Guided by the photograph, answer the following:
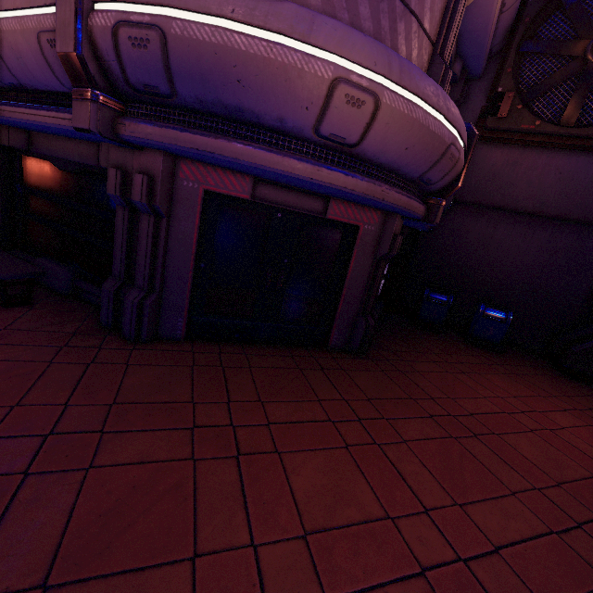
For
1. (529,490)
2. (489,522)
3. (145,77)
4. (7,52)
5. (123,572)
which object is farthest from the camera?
(7,52)

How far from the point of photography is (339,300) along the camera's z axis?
19.5 feet

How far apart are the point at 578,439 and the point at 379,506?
14.5 ft

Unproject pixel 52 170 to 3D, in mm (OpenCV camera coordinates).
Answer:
(-4995, -2569, 6066)

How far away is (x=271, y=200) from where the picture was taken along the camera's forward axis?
195 inches

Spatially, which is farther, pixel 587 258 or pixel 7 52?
pixel 587 258

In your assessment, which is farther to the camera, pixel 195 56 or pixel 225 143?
pixel 225 143

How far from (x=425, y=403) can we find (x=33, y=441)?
514cm

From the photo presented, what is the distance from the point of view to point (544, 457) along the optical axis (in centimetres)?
427

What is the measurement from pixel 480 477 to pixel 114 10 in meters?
6.66

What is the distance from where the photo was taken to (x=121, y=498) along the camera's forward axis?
8.03 feet

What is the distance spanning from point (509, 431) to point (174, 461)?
16.3ft

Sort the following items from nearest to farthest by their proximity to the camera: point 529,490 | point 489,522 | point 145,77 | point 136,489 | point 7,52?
1. point 136,489
2. point 489,522
3. point 145,77
4. point 529,490
5. point 7,52

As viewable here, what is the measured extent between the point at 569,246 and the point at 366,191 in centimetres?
843

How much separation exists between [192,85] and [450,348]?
318 inches

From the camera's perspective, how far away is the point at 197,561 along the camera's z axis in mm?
2141

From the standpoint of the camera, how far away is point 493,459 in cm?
398

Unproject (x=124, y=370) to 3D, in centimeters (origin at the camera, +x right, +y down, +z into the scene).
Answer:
(-236, 101, 407)

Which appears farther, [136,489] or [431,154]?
[431,154]

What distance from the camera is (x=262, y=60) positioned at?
304 cm

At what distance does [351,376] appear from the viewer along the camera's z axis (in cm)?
531

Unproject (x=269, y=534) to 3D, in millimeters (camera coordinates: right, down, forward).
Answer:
(-224, 1948, 2430)

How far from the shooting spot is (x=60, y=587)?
6.08 ft
